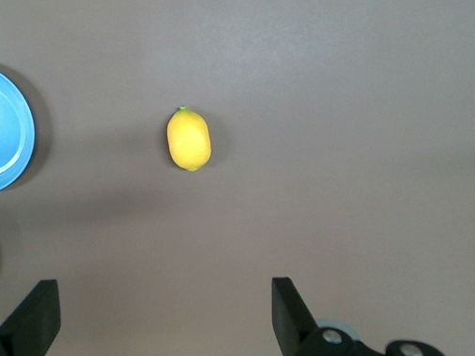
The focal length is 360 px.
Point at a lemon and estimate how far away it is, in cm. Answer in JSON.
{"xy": [189, 140], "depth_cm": 49.4}
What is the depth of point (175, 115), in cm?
51.3
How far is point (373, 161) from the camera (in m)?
0.563
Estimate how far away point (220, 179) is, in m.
0.568
